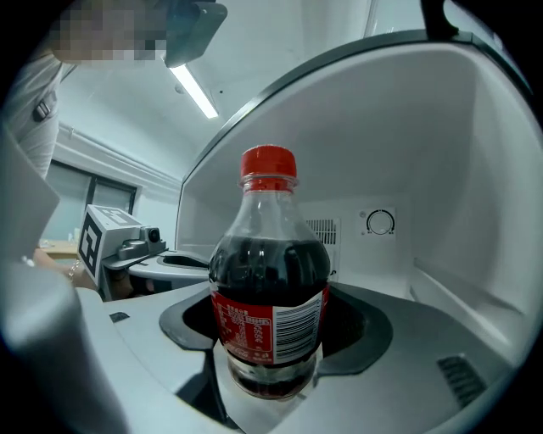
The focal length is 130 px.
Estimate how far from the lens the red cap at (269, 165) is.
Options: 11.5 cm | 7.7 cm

7.7 cm

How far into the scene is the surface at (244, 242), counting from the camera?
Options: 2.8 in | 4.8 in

2.8 in

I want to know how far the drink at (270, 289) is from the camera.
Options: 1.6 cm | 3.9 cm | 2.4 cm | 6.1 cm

6.1 cm

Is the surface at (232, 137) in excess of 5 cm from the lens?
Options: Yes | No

Yes

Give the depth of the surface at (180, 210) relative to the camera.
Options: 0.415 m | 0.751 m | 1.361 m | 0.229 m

0.229 m

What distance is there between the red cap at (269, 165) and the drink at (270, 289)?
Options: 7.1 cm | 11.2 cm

7.1 cm

